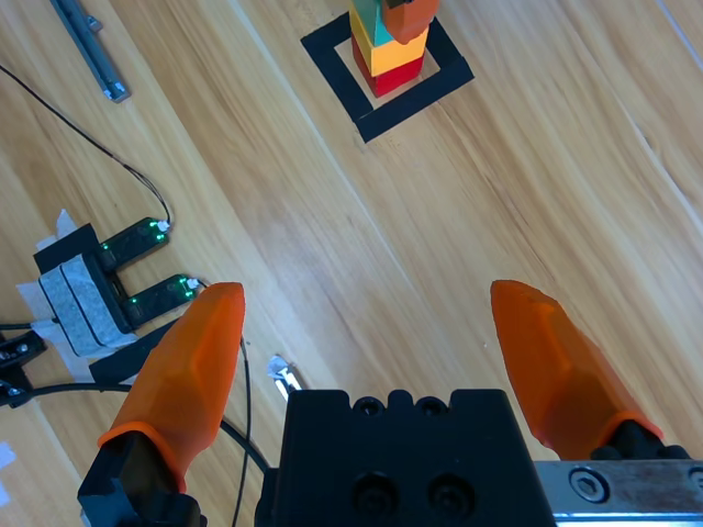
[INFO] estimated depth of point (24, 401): 350 millimetres
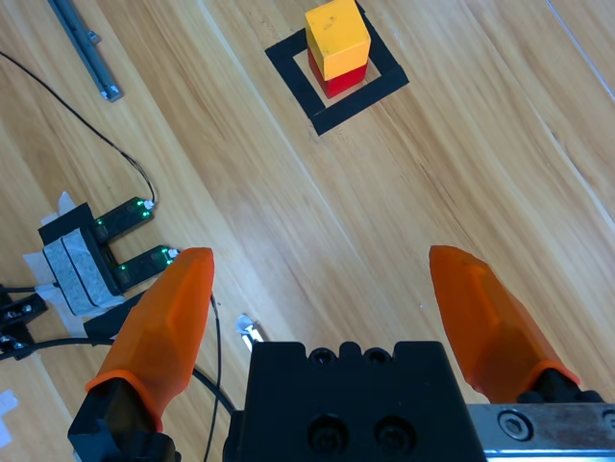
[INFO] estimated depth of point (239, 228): 361 millimetres
